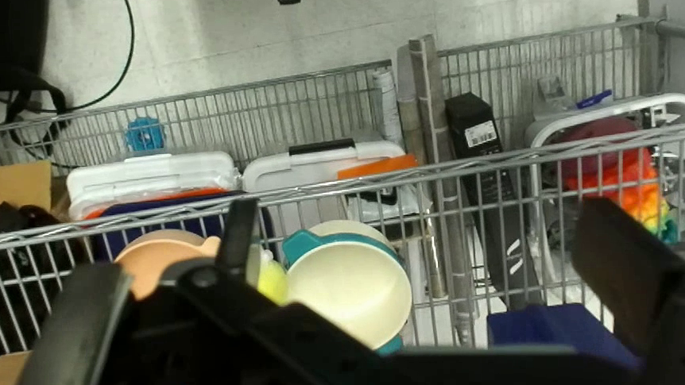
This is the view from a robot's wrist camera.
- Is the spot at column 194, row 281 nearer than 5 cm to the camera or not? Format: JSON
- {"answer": false}
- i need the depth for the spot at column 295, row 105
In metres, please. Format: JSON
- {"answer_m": 1.253}
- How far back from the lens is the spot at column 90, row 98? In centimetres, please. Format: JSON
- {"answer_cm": 122.9}
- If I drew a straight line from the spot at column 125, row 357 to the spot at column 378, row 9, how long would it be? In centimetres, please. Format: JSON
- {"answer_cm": 117.3}
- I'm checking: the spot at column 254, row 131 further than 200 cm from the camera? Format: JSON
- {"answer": false}
